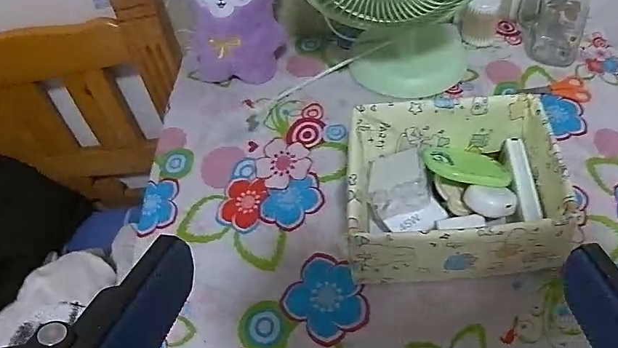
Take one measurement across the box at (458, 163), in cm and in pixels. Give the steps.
Real size ≈ 17.7 cm
Endpoints: (453, 100), (468, 277)
Size in the image = √((468 − 453)² + (277 − 100)²) = 178 px
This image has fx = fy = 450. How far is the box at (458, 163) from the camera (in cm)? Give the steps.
Depth = focal length × real size ÷ size in the image = 450 × 17.7 ÷ 178 = 44.7 cm
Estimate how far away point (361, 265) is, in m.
0.38
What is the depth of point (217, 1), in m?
0.56
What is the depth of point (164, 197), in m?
0.49
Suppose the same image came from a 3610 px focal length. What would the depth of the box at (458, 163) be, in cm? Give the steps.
Depth = focal length × real size ÷ size in the image = 3610 × 17.7 ÷ 178 = 359.0 cm
